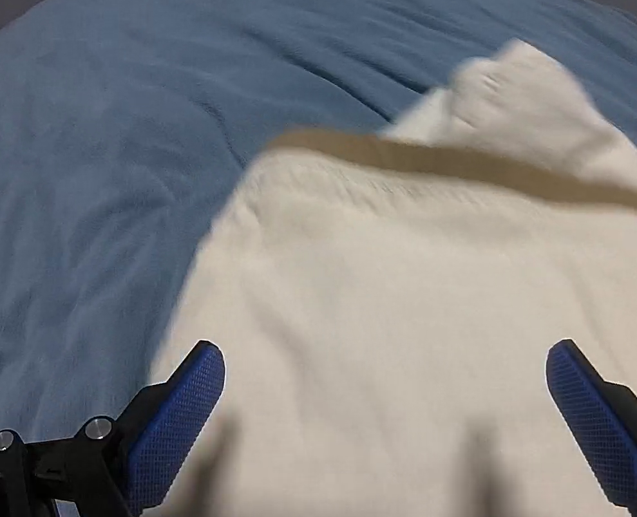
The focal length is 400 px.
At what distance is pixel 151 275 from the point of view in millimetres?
256

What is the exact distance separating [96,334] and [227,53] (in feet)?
1.070

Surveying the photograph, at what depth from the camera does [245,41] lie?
0.414 m

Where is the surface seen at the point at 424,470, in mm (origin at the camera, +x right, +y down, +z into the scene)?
(46, 101, 165)

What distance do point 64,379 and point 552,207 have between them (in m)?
0.341

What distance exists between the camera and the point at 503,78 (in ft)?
0.812

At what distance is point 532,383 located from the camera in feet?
0.598

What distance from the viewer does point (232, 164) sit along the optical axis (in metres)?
0.308

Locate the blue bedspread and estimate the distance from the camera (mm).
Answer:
(65, 169), 298 mm

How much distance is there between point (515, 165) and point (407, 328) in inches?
5.20

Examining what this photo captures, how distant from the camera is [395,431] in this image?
18.0 centimetres

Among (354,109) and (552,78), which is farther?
(354,109)

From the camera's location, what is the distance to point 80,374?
210 mm

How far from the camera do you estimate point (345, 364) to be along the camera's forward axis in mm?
203

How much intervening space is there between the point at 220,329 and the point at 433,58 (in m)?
0.367

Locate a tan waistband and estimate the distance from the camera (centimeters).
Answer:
[484, 165], 24.1 centimeters

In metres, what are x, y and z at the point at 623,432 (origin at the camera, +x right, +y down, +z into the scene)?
(0.064, 0.040, 0.062)

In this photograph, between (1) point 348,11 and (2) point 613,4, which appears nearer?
(1) point 348,11

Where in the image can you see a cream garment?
(451, 329)

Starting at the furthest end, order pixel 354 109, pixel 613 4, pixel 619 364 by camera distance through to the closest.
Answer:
pixel 613 4 > pixel 354 109 > pixel 619 364
